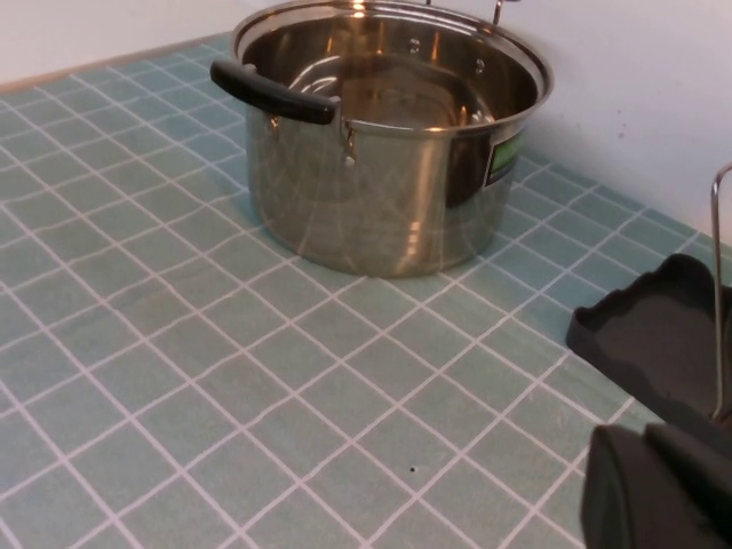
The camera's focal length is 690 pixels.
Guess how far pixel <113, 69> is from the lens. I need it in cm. ~68.0 centimeters
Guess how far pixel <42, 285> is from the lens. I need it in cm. ~45.6 centimeters
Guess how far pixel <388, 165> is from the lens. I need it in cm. ~43.5 centimeters
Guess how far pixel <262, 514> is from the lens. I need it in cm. ~35.3 centimeters
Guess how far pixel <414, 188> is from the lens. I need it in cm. ~45.0 centimeters
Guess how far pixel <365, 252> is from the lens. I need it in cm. ~48.8 centimeters
